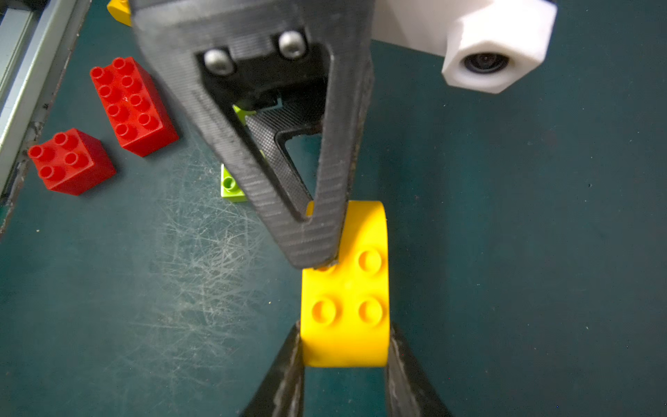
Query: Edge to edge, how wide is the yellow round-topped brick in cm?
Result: 3.3 cm
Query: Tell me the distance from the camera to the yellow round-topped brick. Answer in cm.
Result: 8.7 cm
